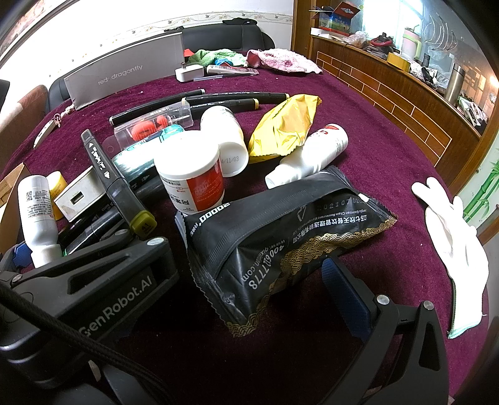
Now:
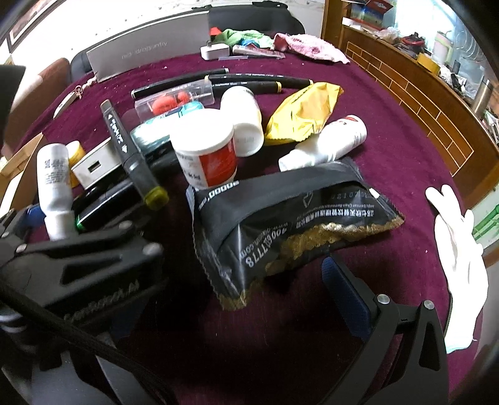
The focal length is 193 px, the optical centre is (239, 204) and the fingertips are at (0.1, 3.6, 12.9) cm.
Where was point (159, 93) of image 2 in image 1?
[138, 118]
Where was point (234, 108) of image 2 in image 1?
[216, 128]
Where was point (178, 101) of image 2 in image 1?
[157, 125]
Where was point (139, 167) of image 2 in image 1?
[123, 193]
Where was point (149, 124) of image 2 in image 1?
[129, 150]
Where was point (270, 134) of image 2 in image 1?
[253, 151]
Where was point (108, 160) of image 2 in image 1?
[90, 190]
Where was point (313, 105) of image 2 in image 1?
[294, 117]
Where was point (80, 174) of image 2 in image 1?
[63, 206]
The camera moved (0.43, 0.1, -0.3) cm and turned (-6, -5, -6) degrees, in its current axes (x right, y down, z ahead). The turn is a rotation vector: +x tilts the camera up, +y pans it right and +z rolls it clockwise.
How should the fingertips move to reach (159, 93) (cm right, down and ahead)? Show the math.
Match in image 1: (138, 118)
Lens distortion: too large to triangulate
Depth by eye ~ 17.4 cm
Right of the camera ~ -8.8 cm
Down from the camera ~ -12.3 cm
From the fingertips = (right, down, depth) - fingertips = (-8.8, -12.3, 17.4) - (0.1, 3.6, 12.9) = (-8.9, -15.9, 4.5) cm
Would closing now pinch that exact spot? no
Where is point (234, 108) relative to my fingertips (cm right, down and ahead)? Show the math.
Match in image 1: (216, 128)
Lens distortion: small
With the camera's turn undone = (216, 128) rotated by (6, 5, 6) degrees = (242, 103)
Parallax in x = 242 - 234 = 8 px, too small to triangulate
Depth by eye ~ 12.8 cm
Right of the camera ~ -0.3 cm
Down from the camera ~ -7.0 cm
From the fingertips = (right, down, depth) - fingertips = (-0.3, -7.0, 12.8) - (0.1, 3.6, 12.9) = (-0.4, -10.6, -0.1) cm
Would closing now pinch that exact spot? no
